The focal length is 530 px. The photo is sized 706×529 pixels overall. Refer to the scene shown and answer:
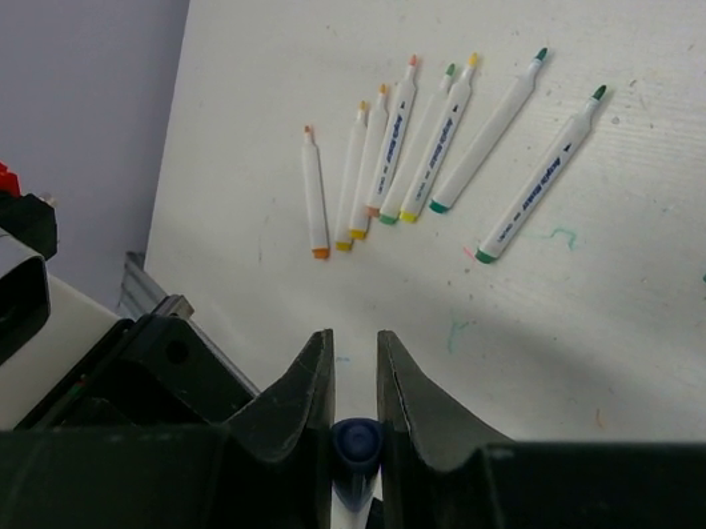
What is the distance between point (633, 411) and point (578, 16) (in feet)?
0.67

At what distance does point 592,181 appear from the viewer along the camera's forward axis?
265 mm

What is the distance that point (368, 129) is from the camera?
1.236 feet

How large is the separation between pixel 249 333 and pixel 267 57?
0.862 ft

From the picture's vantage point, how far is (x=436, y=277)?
0.34 metres

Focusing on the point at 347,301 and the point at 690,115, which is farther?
the point at 347,301

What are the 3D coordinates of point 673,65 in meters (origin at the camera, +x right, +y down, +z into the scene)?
(0.149, -0.092, 0.237)

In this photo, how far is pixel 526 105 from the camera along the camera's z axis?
0.961 feet

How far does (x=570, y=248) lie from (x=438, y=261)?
88mm

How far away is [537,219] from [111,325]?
0.716ft

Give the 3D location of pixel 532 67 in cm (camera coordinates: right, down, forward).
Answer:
(9.8, -10.8, 28.4)

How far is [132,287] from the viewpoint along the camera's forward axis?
0.72m

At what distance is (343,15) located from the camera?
413 mm

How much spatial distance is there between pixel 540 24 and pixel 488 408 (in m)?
0.22

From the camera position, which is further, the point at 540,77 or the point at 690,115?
the point at 540,77

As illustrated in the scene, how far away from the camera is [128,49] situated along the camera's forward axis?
631mm

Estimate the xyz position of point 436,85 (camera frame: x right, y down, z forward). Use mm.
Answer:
(55, -117, 342)

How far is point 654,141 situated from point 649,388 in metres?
0.12

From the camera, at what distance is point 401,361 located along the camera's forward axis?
0.12 m

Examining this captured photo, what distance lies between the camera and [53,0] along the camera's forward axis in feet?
1.86

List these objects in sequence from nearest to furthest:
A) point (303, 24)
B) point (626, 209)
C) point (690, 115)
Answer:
point (690, 115) → point (626, 209) → point (303, 24)

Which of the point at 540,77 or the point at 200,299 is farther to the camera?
the point at 200,299

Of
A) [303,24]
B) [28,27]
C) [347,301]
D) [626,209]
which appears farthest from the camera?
[28,27]
